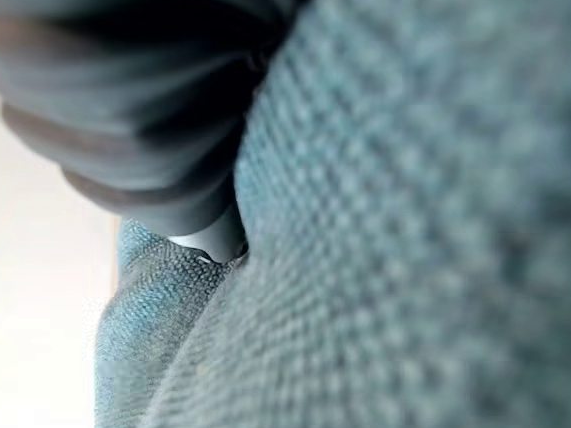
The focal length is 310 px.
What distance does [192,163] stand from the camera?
0.209 ft

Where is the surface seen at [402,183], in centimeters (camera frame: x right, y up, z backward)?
(1.7, 0.4, -4.8)

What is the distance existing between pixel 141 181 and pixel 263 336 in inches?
1.60

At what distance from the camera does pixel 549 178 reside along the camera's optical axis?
0.04 m

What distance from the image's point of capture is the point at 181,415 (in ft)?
0.25

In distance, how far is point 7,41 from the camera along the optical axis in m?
0.04

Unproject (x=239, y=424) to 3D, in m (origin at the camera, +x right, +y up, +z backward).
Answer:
(-0.009, -0.041, -0.059)

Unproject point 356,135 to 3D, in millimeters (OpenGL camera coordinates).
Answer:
(11, 13, -53)

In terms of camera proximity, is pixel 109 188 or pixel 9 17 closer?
pixel 9 17

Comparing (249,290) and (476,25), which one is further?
(249,290)

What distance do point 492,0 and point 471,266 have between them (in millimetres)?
34

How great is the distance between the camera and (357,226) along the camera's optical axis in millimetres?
51

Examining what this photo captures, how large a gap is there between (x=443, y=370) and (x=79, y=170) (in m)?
0.07

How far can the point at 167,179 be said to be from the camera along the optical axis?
0.208ft

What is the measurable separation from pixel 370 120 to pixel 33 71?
0.167ft

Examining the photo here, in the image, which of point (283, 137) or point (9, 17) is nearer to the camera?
point (9, 17)

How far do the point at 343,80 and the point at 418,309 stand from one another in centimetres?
3.7

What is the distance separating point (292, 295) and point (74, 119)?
0.162ft

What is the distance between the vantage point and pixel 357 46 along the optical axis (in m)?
0.05

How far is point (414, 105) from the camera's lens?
0.05m

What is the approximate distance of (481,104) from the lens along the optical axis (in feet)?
0.14
